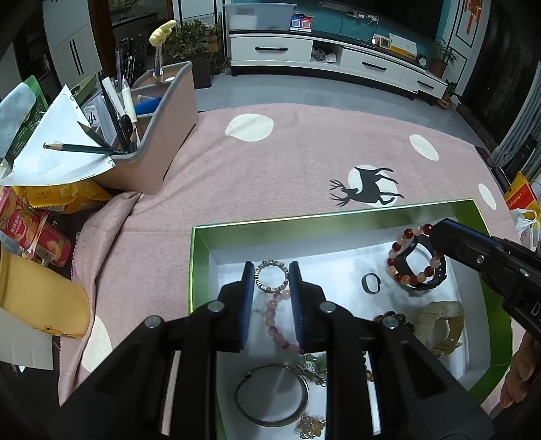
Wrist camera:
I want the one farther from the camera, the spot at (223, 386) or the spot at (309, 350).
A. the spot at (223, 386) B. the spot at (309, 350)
A
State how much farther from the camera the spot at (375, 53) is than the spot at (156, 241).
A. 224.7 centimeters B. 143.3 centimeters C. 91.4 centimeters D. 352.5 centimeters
C
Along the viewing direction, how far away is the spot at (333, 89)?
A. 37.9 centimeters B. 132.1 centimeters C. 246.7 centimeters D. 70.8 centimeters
B
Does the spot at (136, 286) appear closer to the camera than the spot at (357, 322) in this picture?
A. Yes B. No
B
